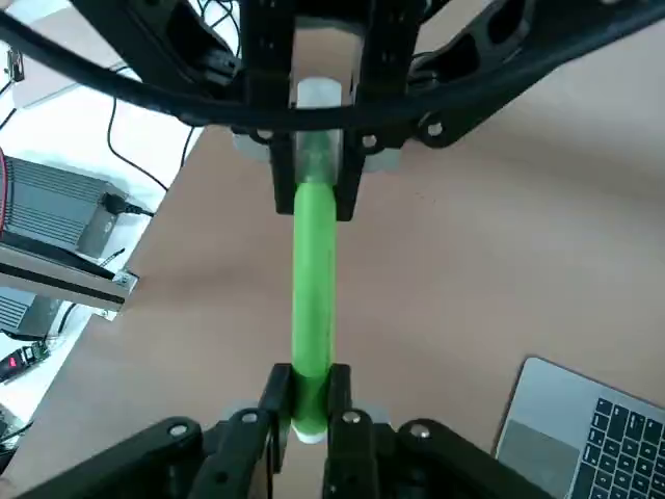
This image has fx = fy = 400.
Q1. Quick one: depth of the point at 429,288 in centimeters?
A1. 56.5 cm

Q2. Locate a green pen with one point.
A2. 313,276

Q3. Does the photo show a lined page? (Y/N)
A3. N

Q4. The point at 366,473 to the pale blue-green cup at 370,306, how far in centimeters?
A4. not found

